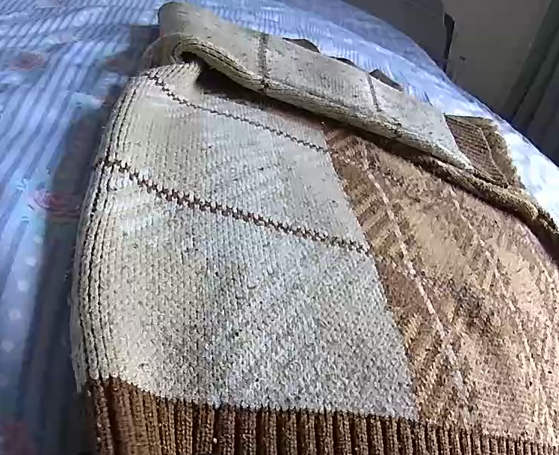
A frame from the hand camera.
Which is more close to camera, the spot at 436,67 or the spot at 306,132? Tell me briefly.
Going with the spot at 306,132.
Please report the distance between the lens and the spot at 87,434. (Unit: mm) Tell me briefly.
Looks like 93 millimetres.
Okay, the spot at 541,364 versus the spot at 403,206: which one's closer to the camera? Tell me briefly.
The spot at 541,364 is the nearer one.
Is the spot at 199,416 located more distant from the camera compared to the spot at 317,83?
no
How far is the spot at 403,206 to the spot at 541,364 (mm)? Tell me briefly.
About 119 millimetres, straight-line.
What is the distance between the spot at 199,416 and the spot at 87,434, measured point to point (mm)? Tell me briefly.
~32 millimetres
